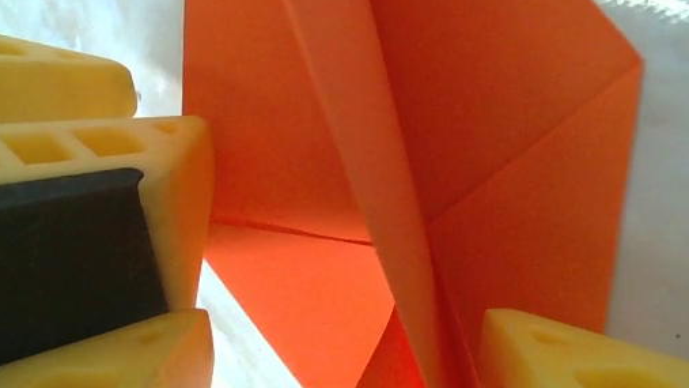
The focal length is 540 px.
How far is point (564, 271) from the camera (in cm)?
9.7
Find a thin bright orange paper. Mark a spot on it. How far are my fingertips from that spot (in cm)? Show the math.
Where the fingertips would meet: pixel (347, 334), depth: about 9.3 cm
Thin bright orange paper: pixel (417, 95), depth: about 10.9 cm
Forward = object depth - fingertip depth = 10.9 - 9.3 = 1.6 cm
Right of the fingertips: about 1.4 cm
Down from the fingertips: about -4.3 cm
Total distance = sqrt(forward^2 + right^2 + down^2) = sqrt(1.6^2 + 1.4^2 + (-4.3)^2) = 4.8 cm
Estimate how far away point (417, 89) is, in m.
0.108
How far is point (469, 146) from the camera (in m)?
0.105
